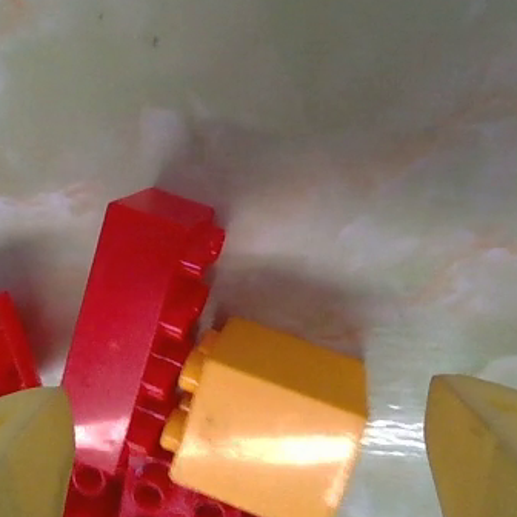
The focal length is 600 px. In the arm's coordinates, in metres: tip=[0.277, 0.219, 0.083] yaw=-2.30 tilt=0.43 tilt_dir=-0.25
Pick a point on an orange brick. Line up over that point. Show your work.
Orange brick: at (266, 428)
Spot straight below the gripper: (299, 294)
Error right in the image ≈ -0.005 m
Error up in the image ≈ -0.023 m
Image right, in the arm's axes = (cos(yaw), sin(yaw)) = (cos(-2.30), sin(-2.30)) = (-0.666, -0.746)
Image up, in the arm's axes = (-sin(yaw), cos(yaw)) = (0.746, -0.666)
Move = error right * image right + error up * image up = -0.005 * (-0.666, -0.746) + (-0.023) * (0.746, -0.666) = (-0.014, 0.019) m
New position = tip + move = (0.277, 0.219) + (-0.014, 0.019) = (0.263, 0.238) m
Distance to move = sqrt((-0.014)^2 + 0.019^2) = 0.024 m
Already lined up (within 0.02 m)? 0.024 >= 0.02, so no
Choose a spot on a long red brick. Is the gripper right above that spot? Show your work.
Long red brick: at (143, 314)
Spot straight below the gripper: (299, 294)
Error right in the image ≈ -0.032 m
Error up in the image ≈ 0.002 m
Image right, in the arm's axes = (cos(yaw), sin(yaw)) = (cos(-2.30), sin(-2.30)) = (-0.666, -0.746)
Image up, in the arm's axes = (-sin(yaw), cos(yaw)) = (0.746, -0.666)
Move = error right * image right + error up * image up = -0.032 * (-0.666, -0.746) + 0.002 * (0.746, -0.666) = (0.023, 0.023) m
New position = tip + move = (0.277, 0.219) + (0.023, 0.023) = (0.300, 0.242) m
Distance to move = sqrt(0.023^2 + 0.023^2) = 0.033 m
Lined up (within 0.02 m)? 0.033 >= 0.02, so no
